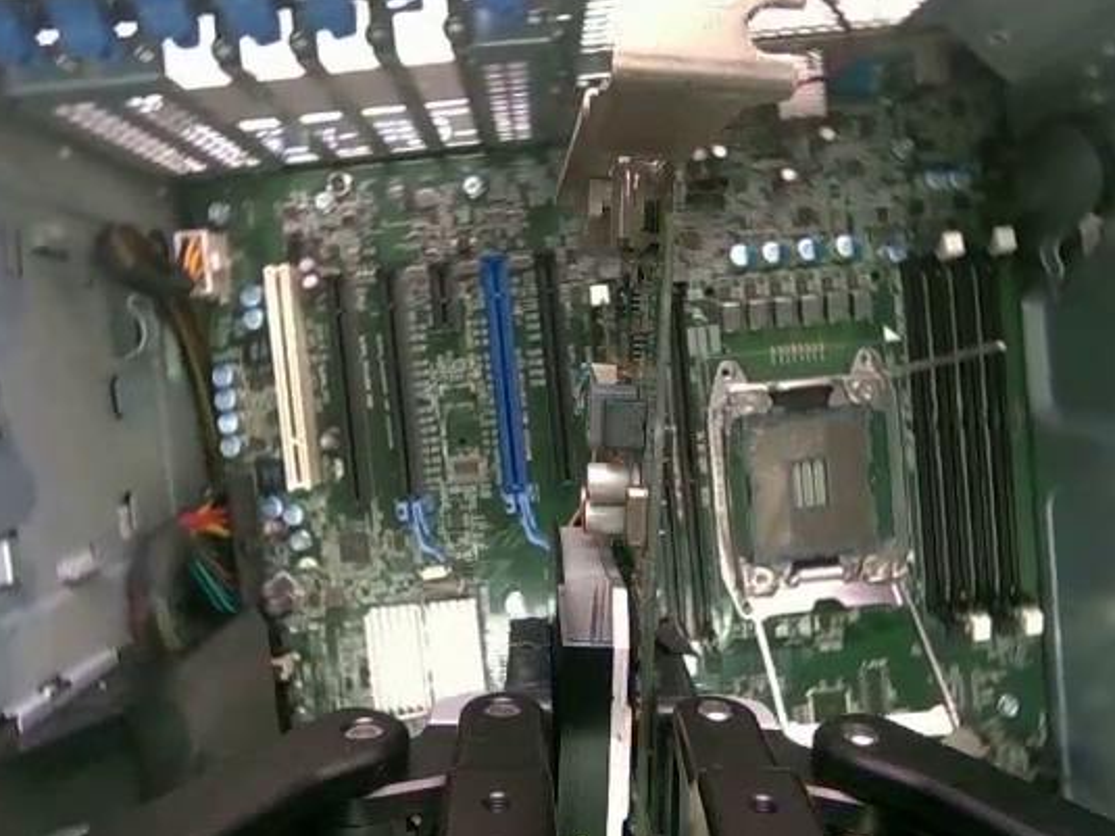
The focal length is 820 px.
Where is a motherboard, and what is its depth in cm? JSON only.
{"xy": [415, 315], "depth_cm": 32.3}
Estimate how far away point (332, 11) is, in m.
0.202
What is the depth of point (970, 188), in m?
0.323
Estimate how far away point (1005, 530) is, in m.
0.325
